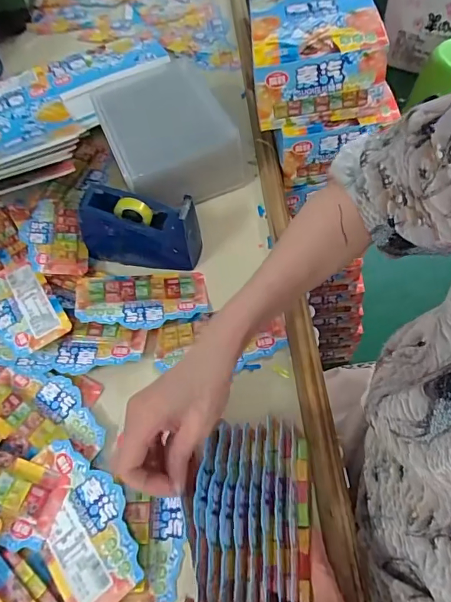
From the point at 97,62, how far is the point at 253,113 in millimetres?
286

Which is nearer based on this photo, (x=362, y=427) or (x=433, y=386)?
(x=433, y=386)

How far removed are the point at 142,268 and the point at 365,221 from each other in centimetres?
27.9

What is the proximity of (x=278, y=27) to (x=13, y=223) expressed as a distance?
0.418 metres

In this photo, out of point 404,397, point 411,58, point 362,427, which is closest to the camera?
point 404,397

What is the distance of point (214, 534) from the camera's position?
32.9cm

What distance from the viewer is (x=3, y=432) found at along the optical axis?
437 mm

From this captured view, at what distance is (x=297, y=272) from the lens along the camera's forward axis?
36.5cm

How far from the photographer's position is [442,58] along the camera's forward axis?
144.1 centimetres

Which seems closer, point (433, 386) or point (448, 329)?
point (433, 386)

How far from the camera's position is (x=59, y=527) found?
1.246 feet

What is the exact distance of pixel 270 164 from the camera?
0.608 m

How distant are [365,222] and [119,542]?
0.344m

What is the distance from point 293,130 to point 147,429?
0.426 metres

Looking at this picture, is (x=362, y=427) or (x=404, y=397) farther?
(x=362, y=427)

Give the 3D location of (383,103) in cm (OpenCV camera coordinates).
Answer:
(19.8, -24.7, 54.5)

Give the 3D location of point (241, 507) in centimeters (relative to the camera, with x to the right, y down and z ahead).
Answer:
(1.2, 16.0, 33.8)

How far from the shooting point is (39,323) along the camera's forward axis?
1.560 feet

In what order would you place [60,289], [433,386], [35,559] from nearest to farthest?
[433,386]
[35,559]
[60,289]

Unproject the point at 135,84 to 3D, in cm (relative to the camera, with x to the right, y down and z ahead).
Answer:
(-12.7, -30.4, 61.1)

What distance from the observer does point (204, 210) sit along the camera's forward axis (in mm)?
574

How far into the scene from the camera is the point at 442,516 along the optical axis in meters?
0.281
